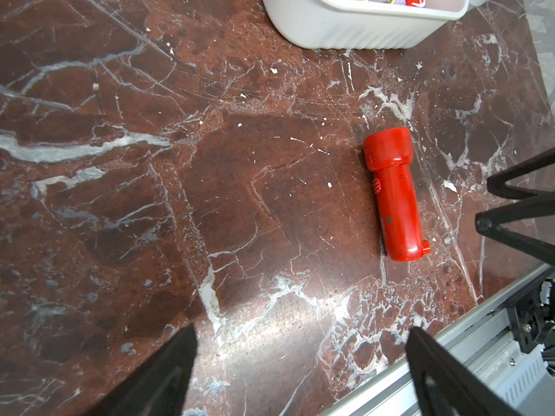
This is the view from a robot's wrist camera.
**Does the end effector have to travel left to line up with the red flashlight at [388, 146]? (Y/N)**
N.

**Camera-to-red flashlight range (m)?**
0.219

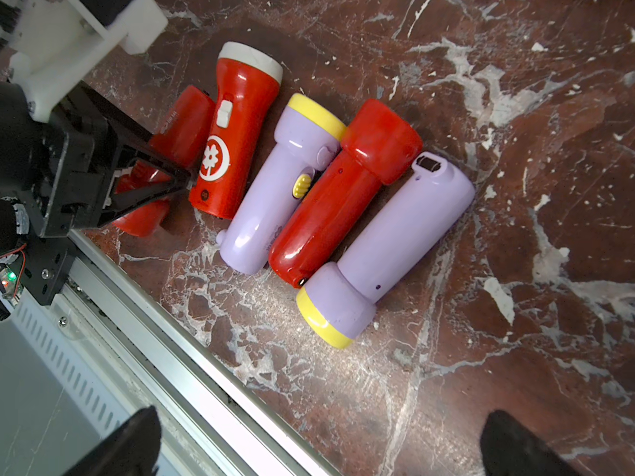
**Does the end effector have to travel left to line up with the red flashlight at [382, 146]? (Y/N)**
N.

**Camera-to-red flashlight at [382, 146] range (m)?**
0.191

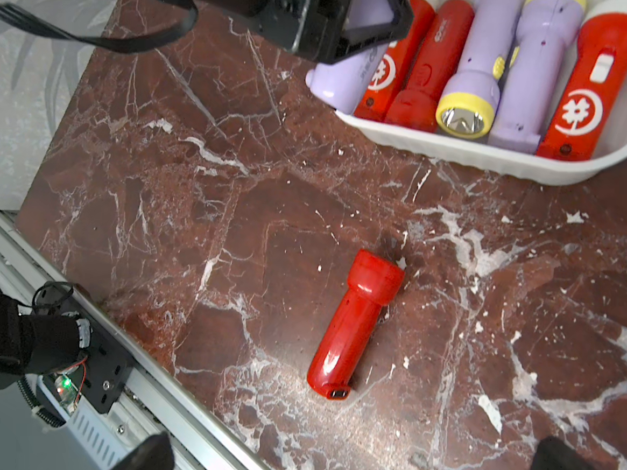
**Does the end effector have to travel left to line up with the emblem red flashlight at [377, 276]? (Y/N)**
N.

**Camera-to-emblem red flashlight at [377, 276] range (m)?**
0.297

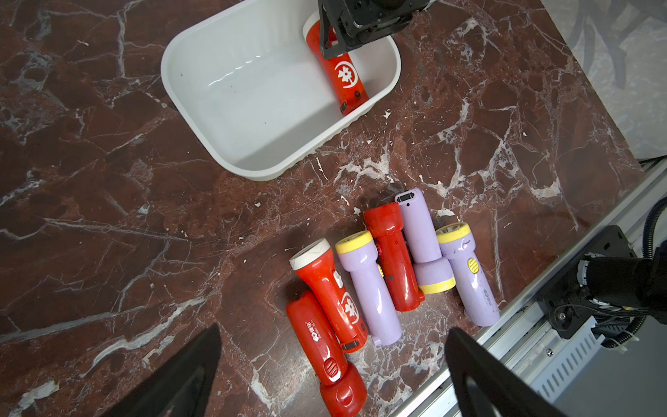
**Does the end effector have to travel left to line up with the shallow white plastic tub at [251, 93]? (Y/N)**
Y.

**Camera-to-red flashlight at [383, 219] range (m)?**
0.273

